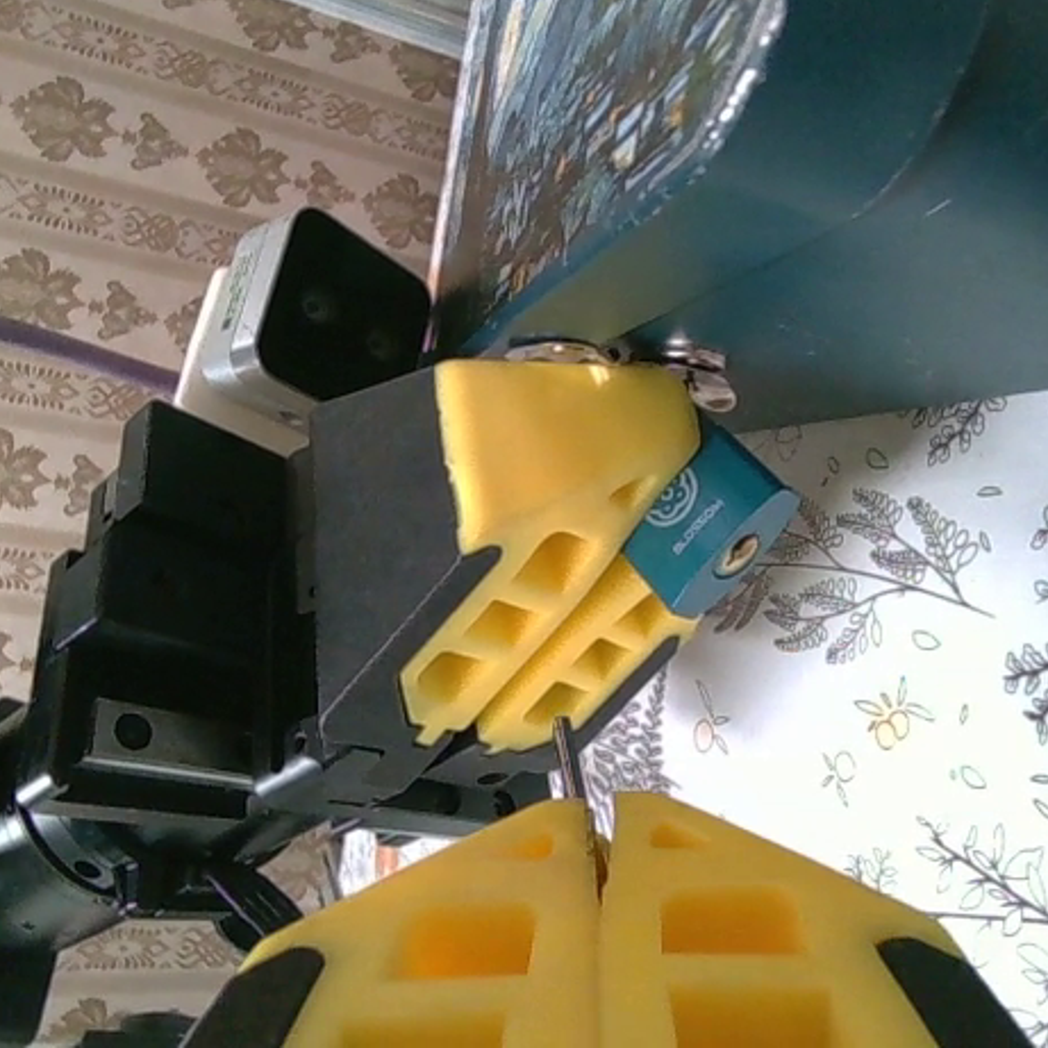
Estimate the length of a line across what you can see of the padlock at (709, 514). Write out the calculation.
Physical span ~ 2.4 cm
Endpoints: (653, 590), (753, 457)
Span in the image = sqrt((753 - 653)**2 + (590 - 457)**2) = 166 px
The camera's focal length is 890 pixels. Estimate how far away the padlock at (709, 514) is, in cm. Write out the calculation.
Depth = focal length * physical span / span in the image = 890 * 2.4 / 166 = 12.9 cm
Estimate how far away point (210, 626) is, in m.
0.142
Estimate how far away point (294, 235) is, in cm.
18.5
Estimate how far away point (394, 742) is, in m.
0.134
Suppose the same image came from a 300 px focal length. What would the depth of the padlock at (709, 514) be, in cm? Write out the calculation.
Depth = focal length * physical span / span in the image = 300 * 2.4 / 166 = 4.3 cm
